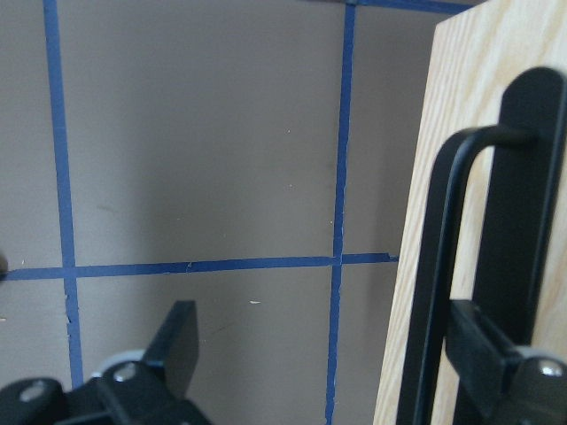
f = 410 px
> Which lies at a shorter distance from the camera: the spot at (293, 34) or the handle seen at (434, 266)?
handle seen at (434, 266)
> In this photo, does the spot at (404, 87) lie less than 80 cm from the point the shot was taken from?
yes
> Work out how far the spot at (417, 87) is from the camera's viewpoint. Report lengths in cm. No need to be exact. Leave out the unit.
39
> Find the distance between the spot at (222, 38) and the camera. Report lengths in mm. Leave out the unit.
345
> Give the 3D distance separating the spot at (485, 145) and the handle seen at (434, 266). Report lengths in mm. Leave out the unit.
43
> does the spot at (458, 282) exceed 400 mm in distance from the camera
no
